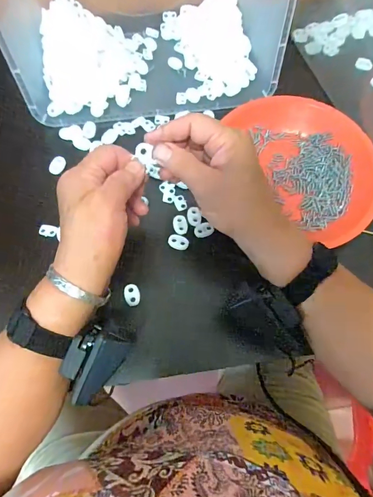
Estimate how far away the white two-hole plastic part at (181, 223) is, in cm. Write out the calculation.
Edge pixels: (180, 214), (180, 234)
True size ≈ 2.2 cm
Size in pixels = 234 − 214 = 20 px
Focal length ≈ 340 px
Depth = focal length × true size / size in pixels = 340 × 2.2 / 20 = 37.4 cm
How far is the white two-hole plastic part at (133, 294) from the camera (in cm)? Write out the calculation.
Edge pixels: (131, 283), (131, 307)
True size ≈ 2.4 cm
Size in pixels = 307 − 283 = 24 px
Depth = focal length × true size / size in pixels = 340 × 2.4 / 24 = 34.0 cm
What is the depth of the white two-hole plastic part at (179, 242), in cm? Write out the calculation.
Edge pixels: (167, 242), (189, 242)
True size ≈ 2.3 cm
Size in pixels = 189 − 167 = 22 px
Depth = focal length × true size / size in pixels = 340 × 2.3 / 22 = 35.5 cm
